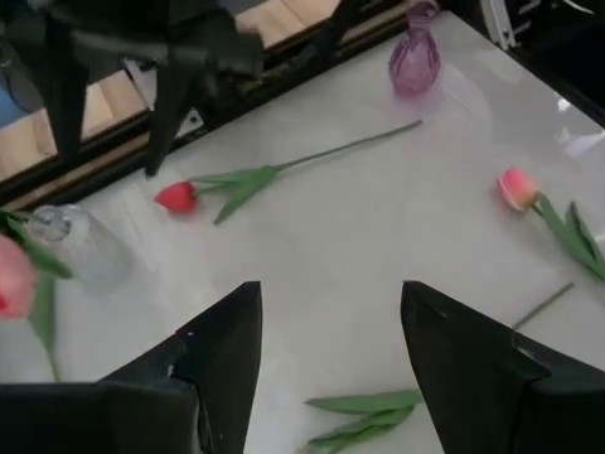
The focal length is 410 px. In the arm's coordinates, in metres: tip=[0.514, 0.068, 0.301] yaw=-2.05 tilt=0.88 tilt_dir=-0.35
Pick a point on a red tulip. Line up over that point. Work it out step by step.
Red tulip: pixel (177, 197)
Where the gripper would land: (358, 415)
Gap right in the image ≈ -0.186 m
Gap up in the image ≈ 0.228 m
Image right, in the arm's axes = (cos(yaw), sin(yaw)) = (cos(-2.05), sin(-2.05)) = (-0.461, -0.887)
Image up, in the arm's axes = (-sin(yaw), cos(yaw)) = (0.887, -0.461)
Move = gap right × image right + gap up × image up = -0.186 × (-0.461, -0.887) + 0.228 × (0.887, -0.461) = (0.288, 0.060) m
New position = tip + move = (0.514, 0.068) + (0.288, 0.060) = (0.802, 0.128) m
Distance to move = √(0.288² + 0.060²) = 0.294 m
Lined up before the move (within 0.02 m)? 0.294 ≥ 0.02, so no
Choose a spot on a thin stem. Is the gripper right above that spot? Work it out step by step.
Thin stem: pixel (557, 295)
Where the gripper would land: (358, 415)
Gap right in the image ≈ 0.197 m
Gap up in the image ≈ 0.101 m
Image right, in the arm's axes = (cos(yaw), sin(yaw)) = (cos(-2.05), sin(-2.05)) = (-0.461, -0.887)
Image up, in the arm's axes = (-sin(yaw), cos(yaw)) = (0.887, -0.461)
Move = gap right × image right + gap up × image up = 0.197 × (-0.461, -0.887) + 0.101 × (0.887, -0.461) = (-0.001, -0.221) m
New position = tip + move = (0.514, 0.068) + (-0.001, -0.221) = (0.513, -0.153) m
Distance to move = √((-0.001)² + (-0.221)²) = 0.221 m
Lined up (within 0.02 m)? 0.221 ≥ 0.02, so no
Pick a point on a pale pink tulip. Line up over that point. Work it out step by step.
Pale pink tulip: pixel (518, 187)
Where the gripper would land: (358, 415)
Gap right in the image ≈ 0.180 m
Gap up in the image ≈ 0.207 m
Image right, in the arm's axes = (cos(yaw), sin(yaw)) = (cos(-2.05), sin(-2.05)) = (-0.461, -0.887)
Image up, in the arm's axes = (-sin(yaw), cos(yaw)) = (0.887, -0.461)
Move = gap right × image right + gap up × image up = 0.180 × (-0.461, -0.887) + 0.207 × (0.887, -0.461) = (0.101, -0.255) m
New position = tip + move = (0.514, 0.068) + (0.101, -0.255) = (0.615, -0.187) m
Distance to move = √(0.101² + (-0.255)²) = 0.274 m
Lined up before the move (within 0.02 m)? 0.274 ≥ 0.02, so no
